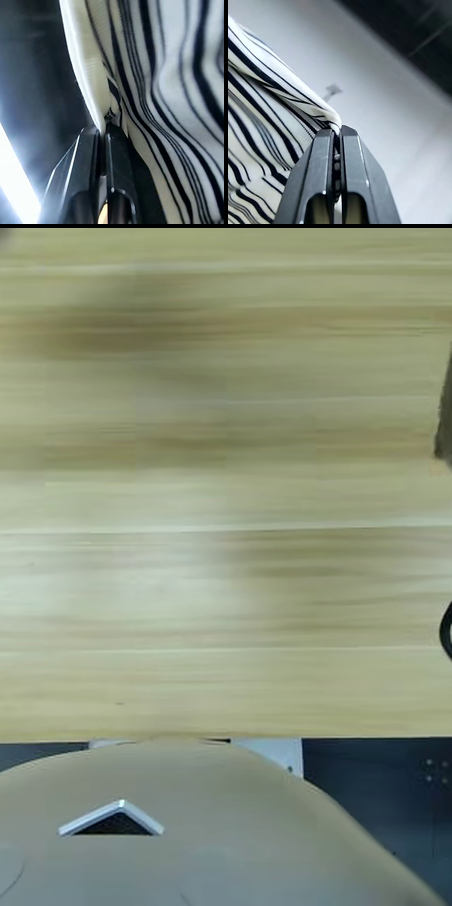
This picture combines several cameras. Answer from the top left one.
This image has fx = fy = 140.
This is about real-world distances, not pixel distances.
the spot at [158, 157] distance from the spot at [141, 71]: 58 millimeters
the spot at [80, 32] distance from the spot at [178, 127]: 67 millimeters
the spot at [181, 160] distance from the spot at [178, 170]: 7 millimeters
lens-to-spot at [178, 170] distance: 90 millimeters
